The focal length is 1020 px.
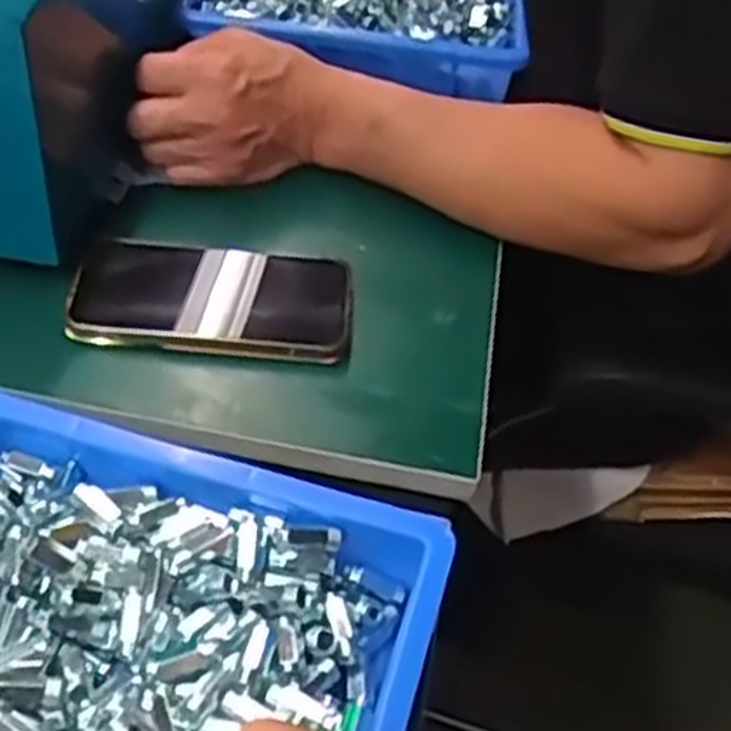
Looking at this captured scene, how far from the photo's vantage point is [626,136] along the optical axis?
0.562 metres

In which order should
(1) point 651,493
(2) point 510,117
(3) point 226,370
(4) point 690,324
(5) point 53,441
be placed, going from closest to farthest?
1. (5) point 53,441
2. (3) point 226,370
3. (2) point 510,117
4. (4) point 690,324
5. (1) point 651,493

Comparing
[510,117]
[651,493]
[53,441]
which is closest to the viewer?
[53,441]

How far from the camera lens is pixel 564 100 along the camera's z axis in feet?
2.055

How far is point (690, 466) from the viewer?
2.842ft

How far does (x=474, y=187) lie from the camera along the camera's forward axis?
604 millimetres

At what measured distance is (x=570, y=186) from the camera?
0.581 m

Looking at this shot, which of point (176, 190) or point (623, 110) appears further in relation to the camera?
point (176, 190)

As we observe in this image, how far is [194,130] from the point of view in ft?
1.991

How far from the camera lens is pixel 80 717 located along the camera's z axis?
385mm

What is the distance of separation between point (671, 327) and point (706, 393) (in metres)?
0.053

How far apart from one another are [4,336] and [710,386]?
0.475 meters

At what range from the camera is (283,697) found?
387 millimetres

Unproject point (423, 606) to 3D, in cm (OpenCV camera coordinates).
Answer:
(2.3, 9.7, 42.1)

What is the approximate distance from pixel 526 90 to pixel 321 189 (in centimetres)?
15.3

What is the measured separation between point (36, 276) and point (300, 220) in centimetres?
16.3

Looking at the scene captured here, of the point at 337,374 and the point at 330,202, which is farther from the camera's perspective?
the point at 330,202

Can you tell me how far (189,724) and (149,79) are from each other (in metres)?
0.384

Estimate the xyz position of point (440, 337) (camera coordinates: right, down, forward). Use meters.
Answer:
(0.041, -0.016, 0.568)

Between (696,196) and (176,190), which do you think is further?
(176,190)

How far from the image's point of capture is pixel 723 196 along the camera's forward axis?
559 mm

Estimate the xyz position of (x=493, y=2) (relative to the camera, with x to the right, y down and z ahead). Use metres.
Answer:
(0.094, -0.268, 0.741)

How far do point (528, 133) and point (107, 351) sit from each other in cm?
27.3
